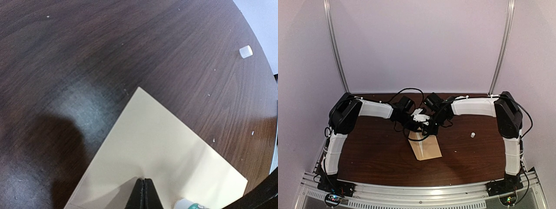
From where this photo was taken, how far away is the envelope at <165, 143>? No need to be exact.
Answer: 111 millimetres
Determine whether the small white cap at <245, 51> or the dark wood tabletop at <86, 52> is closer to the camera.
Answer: the dark wood tabletop
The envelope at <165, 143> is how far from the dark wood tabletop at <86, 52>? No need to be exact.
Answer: 90 millimetres
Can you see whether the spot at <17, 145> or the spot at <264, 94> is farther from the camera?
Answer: the spot at <264, 94>
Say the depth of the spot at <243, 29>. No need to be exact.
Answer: 281 millimetres
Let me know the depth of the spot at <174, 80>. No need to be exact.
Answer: 127 millimetres
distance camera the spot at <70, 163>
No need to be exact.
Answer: 79 millimetres
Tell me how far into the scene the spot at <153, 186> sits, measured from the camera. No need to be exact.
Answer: 81 millimetres
